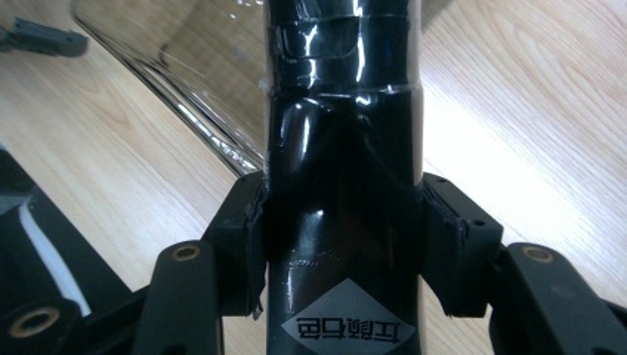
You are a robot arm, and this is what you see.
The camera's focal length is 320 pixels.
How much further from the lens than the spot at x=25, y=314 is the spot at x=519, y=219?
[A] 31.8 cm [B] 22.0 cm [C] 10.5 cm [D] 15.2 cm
[D]
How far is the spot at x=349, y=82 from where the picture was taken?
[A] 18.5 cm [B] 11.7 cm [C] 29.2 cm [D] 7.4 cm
[D]
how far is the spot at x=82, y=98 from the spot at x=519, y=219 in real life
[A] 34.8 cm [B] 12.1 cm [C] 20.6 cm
[A]
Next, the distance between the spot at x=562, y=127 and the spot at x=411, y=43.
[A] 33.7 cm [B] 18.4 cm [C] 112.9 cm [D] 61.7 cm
[B]
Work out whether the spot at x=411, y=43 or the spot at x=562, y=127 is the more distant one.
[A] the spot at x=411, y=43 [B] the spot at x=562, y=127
[B]
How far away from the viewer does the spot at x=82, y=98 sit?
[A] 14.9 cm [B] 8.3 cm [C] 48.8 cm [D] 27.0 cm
[D]
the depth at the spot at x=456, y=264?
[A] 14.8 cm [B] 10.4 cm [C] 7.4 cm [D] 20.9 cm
[C]
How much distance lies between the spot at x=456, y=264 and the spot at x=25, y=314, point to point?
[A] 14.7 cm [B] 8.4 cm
[B]
